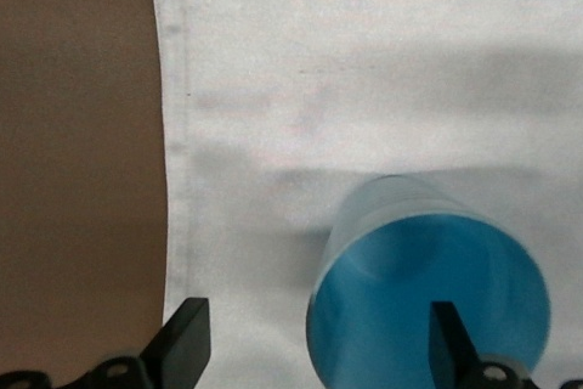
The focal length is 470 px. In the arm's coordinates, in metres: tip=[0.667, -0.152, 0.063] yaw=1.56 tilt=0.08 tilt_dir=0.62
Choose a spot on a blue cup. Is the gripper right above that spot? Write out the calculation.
Blue cup: pixel (406, 247)
Where the gripper would land: (319, 330)
Offset right in the image: about 0.040 m
Offset up in the image: about 0.006 m
Image right, in the arm's axes = (cos(yaw), sin(yaw)) = (cos(1.56), sin(1.56)) = (0.011, 1.000)
Image up, in the arm's axes = (-sin(yaw), cos(yaw)) = (-1.000, 0.011)
Move = offset right * image right + offset up * image up = 0.040 * (0.011, 1.000) + 0.006 * (-1.000, 0.011) = (-0.006, 0.040) m
New position = tip + move = (0.667, -0.152) + (-0.006, 0.040) = (0.661, -0.112) m
Distance to move = sqrt((-0.006)^2 + 0.040^2) = 0.040 m
Lined up (within 0.02 m)? 0.040 >= 0.02, so no
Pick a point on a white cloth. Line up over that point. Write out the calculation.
White cloth: pixel (503, 28)
Where the gripper would land: (319, 330)
Offset right in the image: about 0.084 m
Offset up in the image: about 0.108 m
Image right, in the arm's axes = (cos(yaw), sin(yaw)) = (cos(1.56), sin(1.56)) = (0.011, 1.000)
Image up, in the arm's axes = (-sin(yaw), cos(yaw)) = (-1.000, 0.011)
Move = offset right * image right + offset up * image up = 0.084 * (0.011, 1.000) + 0.108 * (-1.000, 0.011) = (-0.107, 0.085) m
New position = tip + move = (0.667, -0.152) + (-0.107, 0.085) = (0.560, -0.067) m
Distance to move = sqrt((-0.107)^2 + 0.085^2) = 0.137 m
Lined up already (within 0.02 m)? 0.137 >= 0.02, so no
